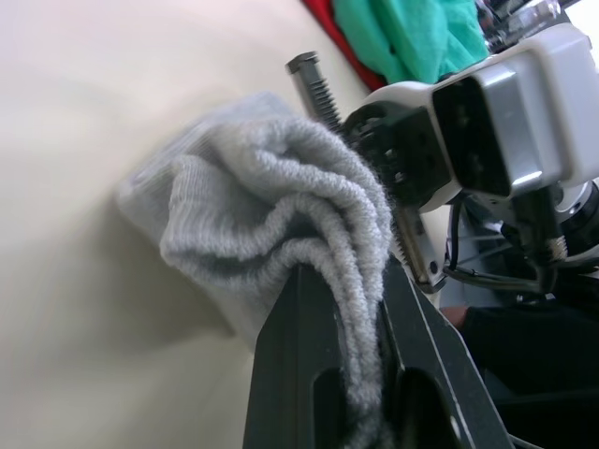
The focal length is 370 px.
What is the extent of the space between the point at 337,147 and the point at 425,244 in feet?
0.31

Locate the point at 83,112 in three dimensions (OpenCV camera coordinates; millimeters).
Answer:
(-70, -36, 120)

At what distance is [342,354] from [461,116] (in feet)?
0.30

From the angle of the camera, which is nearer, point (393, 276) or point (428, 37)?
point (393, 276)

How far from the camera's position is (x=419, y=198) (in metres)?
0.15

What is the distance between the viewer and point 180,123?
146 mm

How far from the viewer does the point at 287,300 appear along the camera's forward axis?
0.216 ft

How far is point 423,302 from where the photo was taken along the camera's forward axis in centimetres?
6.5

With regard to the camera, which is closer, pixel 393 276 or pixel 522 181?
pixel 393 276

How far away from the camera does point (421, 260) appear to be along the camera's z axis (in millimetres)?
152

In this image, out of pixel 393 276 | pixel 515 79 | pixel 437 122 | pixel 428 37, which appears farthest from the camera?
pixel 428 37

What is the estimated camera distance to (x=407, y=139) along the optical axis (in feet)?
0.46

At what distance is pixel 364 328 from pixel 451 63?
32.2 centimetres

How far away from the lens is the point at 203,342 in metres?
0.12

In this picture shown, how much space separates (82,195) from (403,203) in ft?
0.38

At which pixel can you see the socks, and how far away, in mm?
(270, 196), 78 mm

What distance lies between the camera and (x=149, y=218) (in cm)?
10.9

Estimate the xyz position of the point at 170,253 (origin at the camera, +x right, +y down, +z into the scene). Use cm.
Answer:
(-2.6, 0.7, 7.8)
